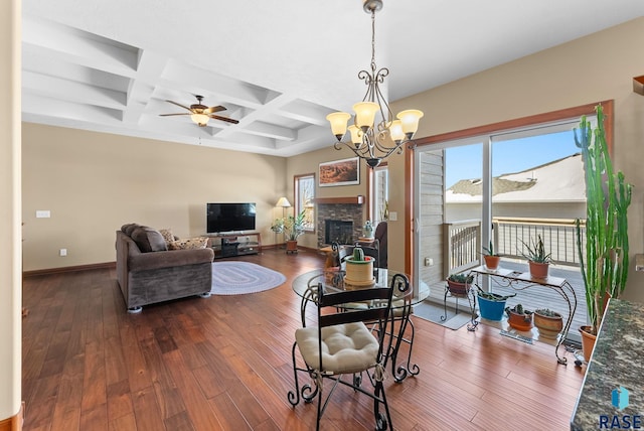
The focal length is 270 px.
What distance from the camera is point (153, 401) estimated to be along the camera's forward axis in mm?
1771

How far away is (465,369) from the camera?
6.95 ft

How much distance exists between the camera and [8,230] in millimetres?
887

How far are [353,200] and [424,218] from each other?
244cm

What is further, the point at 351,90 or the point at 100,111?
the point at 100,111

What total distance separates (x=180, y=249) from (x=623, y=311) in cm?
400

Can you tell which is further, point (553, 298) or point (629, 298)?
point (553, 298)

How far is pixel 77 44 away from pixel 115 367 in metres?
2.96

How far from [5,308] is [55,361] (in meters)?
1.97

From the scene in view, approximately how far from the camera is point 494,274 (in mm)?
2617

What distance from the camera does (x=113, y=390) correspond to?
1876mm

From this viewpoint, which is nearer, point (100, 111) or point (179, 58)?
point (179, 58)

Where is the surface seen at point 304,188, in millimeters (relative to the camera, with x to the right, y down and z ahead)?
(-497, -752, 7645)

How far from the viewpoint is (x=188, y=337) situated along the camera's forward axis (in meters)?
2.62

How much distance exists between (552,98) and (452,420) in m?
2.75

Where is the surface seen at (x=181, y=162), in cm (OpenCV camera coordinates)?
(-322, -121, 622)

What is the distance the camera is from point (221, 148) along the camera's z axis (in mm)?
6707

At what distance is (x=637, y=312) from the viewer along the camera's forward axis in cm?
103

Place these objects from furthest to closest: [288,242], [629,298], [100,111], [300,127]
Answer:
1. [288,242]
2. [300,127]
3. [100,111]
4. [629,298]

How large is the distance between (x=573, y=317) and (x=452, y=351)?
1.17 metres

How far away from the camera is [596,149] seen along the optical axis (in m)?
2.02

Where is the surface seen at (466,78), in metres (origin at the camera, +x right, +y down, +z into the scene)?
(1.58, -1.51, 2.97)

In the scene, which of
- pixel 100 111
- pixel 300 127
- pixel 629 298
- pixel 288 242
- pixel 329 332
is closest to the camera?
pixel 329 332
